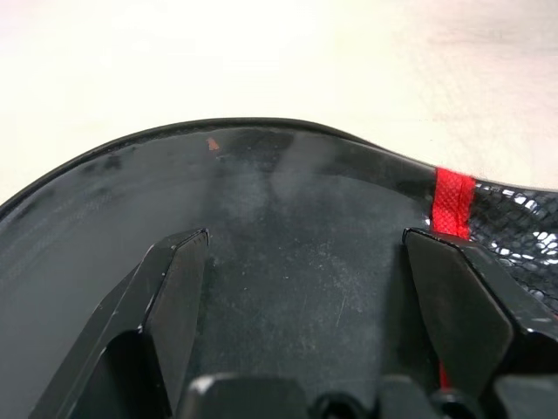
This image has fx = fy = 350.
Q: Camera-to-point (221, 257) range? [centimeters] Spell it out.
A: eleven centimetres
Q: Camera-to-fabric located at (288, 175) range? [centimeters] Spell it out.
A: twelve centimetres
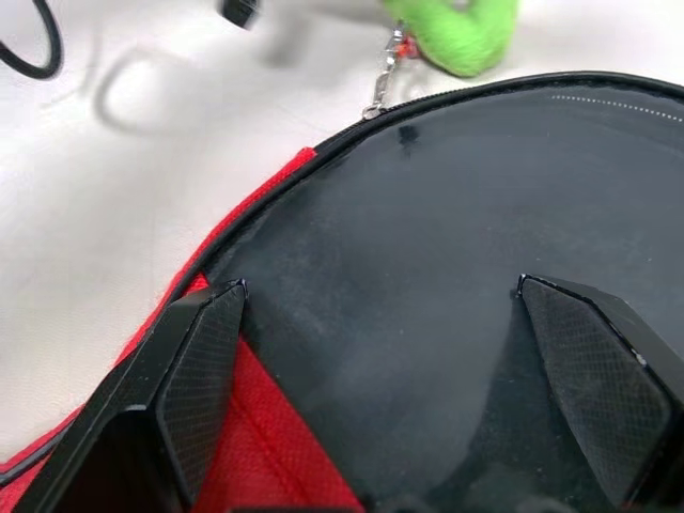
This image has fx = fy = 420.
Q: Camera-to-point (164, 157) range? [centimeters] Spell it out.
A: fourteen centimetres
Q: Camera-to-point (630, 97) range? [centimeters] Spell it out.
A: thirteen centimetres
